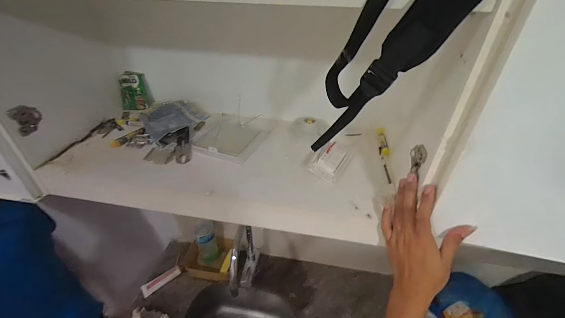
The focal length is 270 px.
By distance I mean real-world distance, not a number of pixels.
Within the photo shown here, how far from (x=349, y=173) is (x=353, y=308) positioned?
2.302 feet

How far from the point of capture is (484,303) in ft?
2.82

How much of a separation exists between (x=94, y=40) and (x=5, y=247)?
550 mm

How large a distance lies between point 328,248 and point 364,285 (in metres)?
0.19

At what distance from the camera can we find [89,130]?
0.69m

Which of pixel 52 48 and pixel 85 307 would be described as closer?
pixel 52 48

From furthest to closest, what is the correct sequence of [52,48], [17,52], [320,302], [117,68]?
[320,302], [117,68], [52,48], [17,52]

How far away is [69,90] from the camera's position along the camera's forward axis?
0.64 meters

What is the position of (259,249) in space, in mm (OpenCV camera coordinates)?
(-95, 369, 1098)

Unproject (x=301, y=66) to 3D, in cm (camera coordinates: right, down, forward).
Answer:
(4.7, -23.2, 67.8)

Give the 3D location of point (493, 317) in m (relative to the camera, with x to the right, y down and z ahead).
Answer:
(0.661, 0.498, 0.845)

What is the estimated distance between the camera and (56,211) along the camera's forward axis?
53.88 inches

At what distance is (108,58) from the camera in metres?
0.70

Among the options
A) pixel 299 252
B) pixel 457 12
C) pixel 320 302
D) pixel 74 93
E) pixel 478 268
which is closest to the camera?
pixel 457 12

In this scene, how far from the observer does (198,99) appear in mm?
837

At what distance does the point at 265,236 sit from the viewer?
1.10 m

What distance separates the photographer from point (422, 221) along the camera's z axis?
39.2 cm

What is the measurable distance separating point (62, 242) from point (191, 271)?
887 mm

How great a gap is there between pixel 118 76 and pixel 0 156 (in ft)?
1.10

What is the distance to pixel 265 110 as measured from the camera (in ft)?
2.33

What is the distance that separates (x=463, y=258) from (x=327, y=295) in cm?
49.6

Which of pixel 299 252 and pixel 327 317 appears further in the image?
pixel 299 252

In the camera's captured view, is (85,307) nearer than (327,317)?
No
